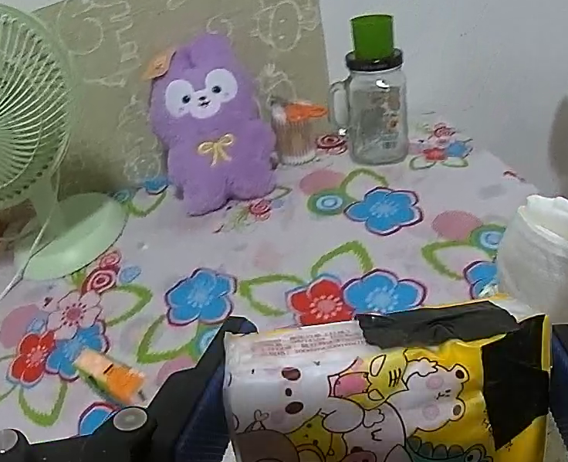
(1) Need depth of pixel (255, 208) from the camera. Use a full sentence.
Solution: Pixel (255, 208) is at a depth of 22.4 inches.
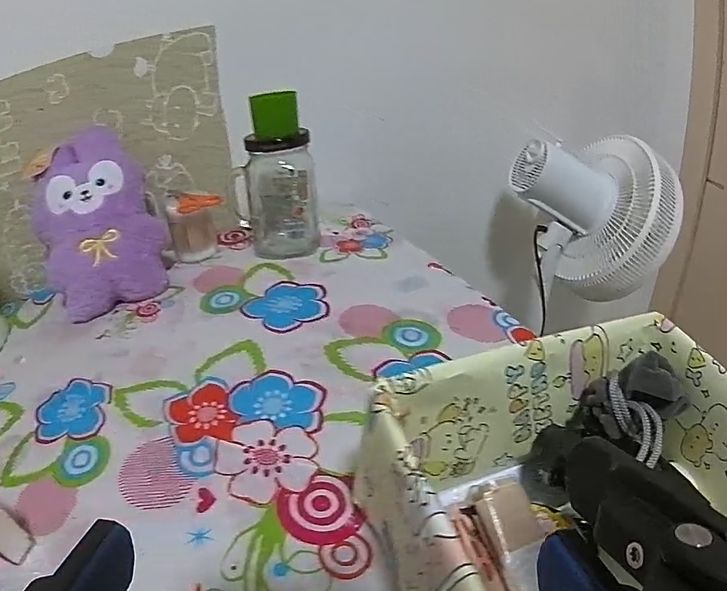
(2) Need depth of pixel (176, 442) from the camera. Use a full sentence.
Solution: Pixel (176, 442) is at a depth of 12.5 inches.
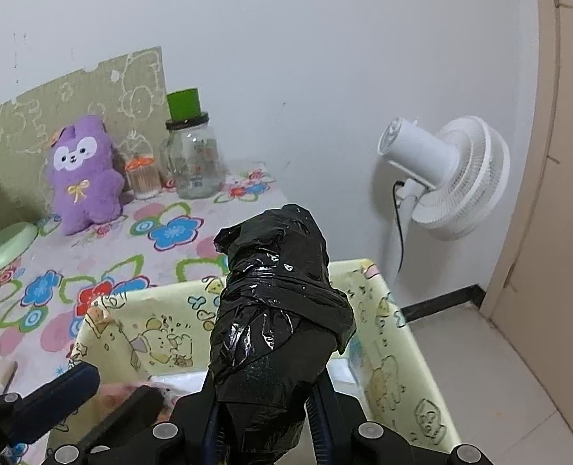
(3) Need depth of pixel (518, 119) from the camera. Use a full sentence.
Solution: Pixel (518, 119) is at a depth of 32.1 inches.
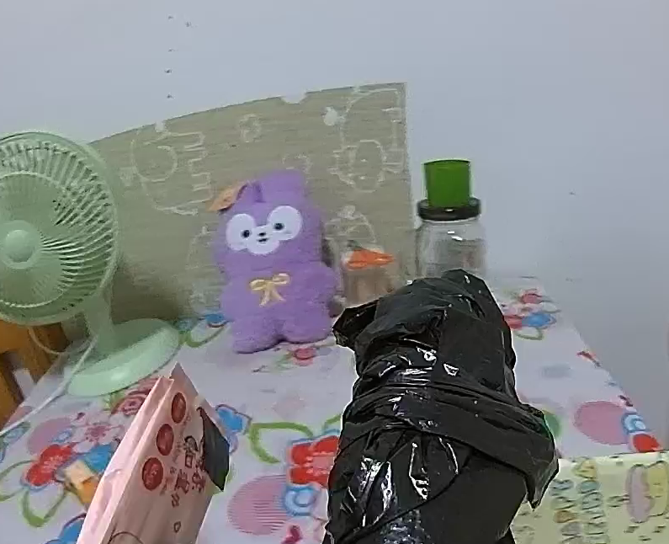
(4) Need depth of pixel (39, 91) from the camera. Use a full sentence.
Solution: Pixel (39, 91) is at a depth of 25.1 inches.
